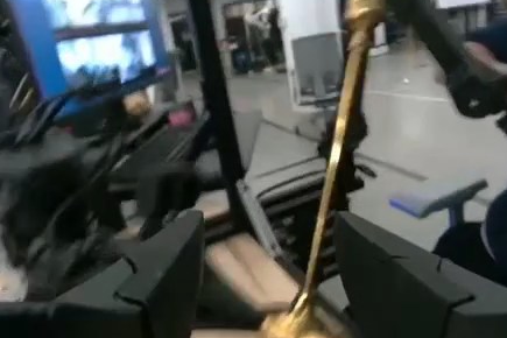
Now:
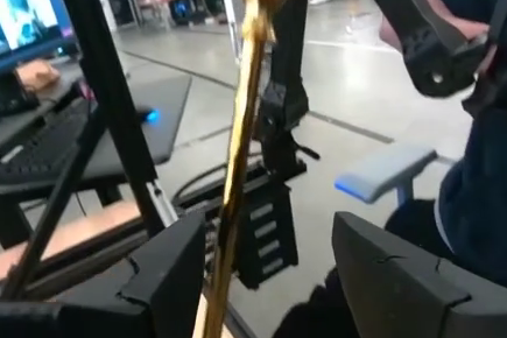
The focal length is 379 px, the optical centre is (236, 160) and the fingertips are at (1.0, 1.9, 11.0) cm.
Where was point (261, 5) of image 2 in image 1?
[366, 31]
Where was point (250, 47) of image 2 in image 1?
[357, 55]
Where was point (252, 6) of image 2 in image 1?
[361, 31]
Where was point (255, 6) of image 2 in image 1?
[364, 31]
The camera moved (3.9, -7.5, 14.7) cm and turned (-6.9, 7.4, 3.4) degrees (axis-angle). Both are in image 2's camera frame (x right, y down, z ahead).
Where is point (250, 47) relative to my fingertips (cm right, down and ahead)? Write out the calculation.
In image 1: (357, 55)
Lens distortion: small
Without the rotation = (357, 55) rotated by (6.9, -7.4, -3.4) degrees = (301, 2)
Shift in x = 301 - 250 = 51 px
Pixels from centre = 301 - 236 = 65 px
Depth = (focal length * move right - pixels from centre * move ahead) / shift = (379 * 3.9 - 65 * 14.7) / 51 = (1478.1 - 955.5) / 51 = 522.6 / 51 = 10.2 cm
Right of the camera = (x - centre x) * depth / focal length = (250 - 236) * 10.2 / 379 = 0.4 cm
Down from the camera = (y - centre y) * depth / focal length = (47 - 160) * 10.2 / 379 = -3.0 cm
From the fingertips = (right, down, depth) - fingertips = (0.4, -3.0, 10.2) - (1.0, 1.9, 11.0) = (-0.6, -4.9, -0.8) cm
Would closing now pinch that exact spot? no
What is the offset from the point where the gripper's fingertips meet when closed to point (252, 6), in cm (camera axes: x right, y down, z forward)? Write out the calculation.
In image 1: (361, 31)
Lens distortion: small
Without the rotation = (361, 31) rotated by (6.9, -7.4, -3.4) degrees = (304, -23)
Shift in x = 304 - 252 = 52 px
Pixels from centre = 304 - 236 = 68 px
Depth = (focal length * move right - pixels from centre * move ahead) / shift = (379 * 3.9 - 68 * 14.7) / 52 = (1478.1 - 999.6) / 52 = 478.5 / 52 = 9.2 cm
Right of the camera = (x - centre x) * depth / focal length = (252 - 236) * 9.2 / 379 = 0.4 cm
Down from the camera = (y - centre y) * depth / focal length = (6 - 160) * 9.2 / 379 = -3.7 cm
From the fingertips = (right, down, depth) - fingertips = (0.4, -3.7, 9.2) - (1.0, 1.9, 11.0) = (-0.6, -5.6, -1.8) cm
Would closing now pinch that exact spot? no
